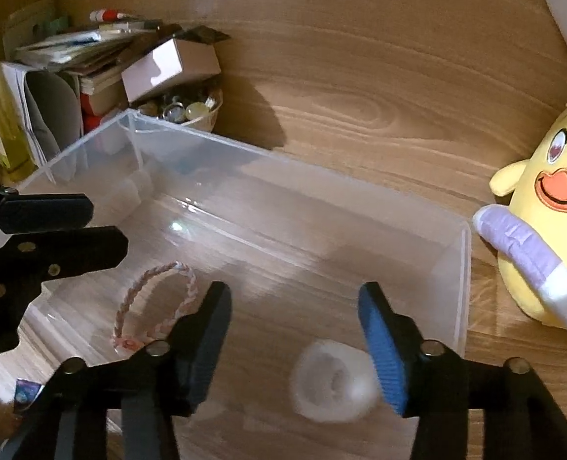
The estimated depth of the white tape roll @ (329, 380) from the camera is 160 mm.
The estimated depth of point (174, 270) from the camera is 206 mm.
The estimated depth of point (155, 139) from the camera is 212 mm.
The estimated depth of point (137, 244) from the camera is 219 mm.
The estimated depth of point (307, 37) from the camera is 235 mm.
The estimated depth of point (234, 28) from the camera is 249 mm.
